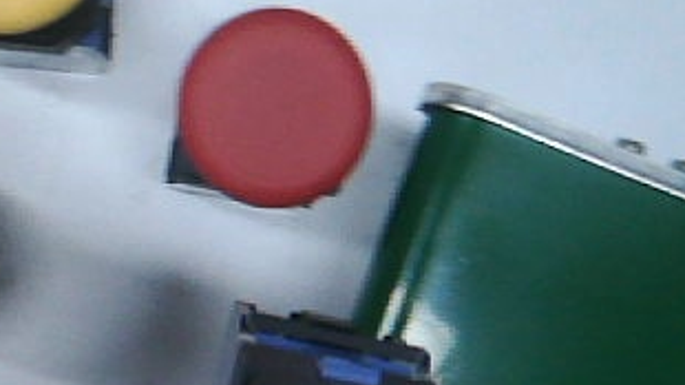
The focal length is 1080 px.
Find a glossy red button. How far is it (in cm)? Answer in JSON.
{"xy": [277, 98], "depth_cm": 20.6}
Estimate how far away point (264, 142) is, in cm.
20.7
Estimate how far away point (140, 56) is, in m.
0.274
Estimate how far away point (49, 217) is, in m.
0.274
